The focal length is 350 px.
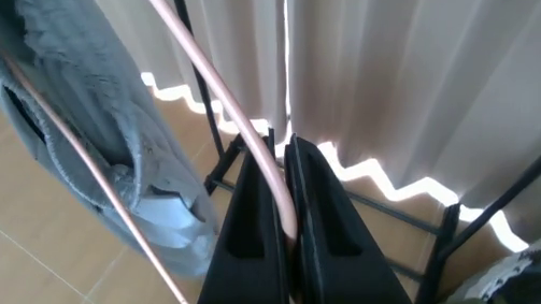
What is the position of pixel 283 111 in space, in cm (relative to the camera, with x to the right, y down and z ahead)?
(4.1, -12.8, 111.0)

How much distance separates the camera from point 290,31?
2.723 ft

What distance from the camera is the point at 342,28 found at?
30.55 inches

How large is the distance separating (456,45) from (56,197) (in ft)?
4.23

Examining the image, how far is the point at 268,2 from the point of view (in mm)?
793

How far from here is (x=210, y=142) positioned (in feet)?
4.20

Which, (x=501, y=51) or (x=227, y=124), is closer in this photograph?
(x=501, y=51)

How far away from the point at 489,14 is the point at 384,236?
2.100 ft

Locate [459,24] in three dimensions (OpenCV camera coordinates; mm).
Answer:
(351, -237, 670)

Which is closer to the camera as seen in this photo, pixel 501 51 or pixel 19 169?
pixel 501 51

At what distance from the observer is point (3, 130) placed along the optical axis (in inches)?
55.23

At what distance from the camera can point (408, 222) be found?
1.06 metres

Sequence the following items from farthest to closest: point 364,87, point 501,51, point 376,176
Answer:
point 376,176 → point 364,87 → point 501,51

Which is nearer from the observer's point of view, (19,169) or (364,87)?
(364,87)

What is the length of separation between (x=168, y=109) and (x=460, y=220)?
108.5 centimetres

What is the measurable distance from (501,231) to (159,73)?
3.952 ft

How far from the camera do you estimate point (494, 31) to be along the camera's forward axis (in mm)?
656

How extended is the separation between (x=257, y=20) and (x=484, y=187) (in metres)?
0.78

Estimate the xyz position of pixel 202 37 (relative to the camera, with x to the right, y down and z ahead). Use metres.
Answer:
(-0.195, -0.333, 1.021)

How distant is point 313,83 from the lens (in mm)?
940

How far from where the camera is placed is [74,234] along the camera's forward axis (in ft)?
3.72

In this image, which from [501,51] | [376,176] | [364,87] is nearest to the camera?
[501,51]

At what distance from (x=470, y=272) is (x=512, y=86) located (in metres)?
0.52
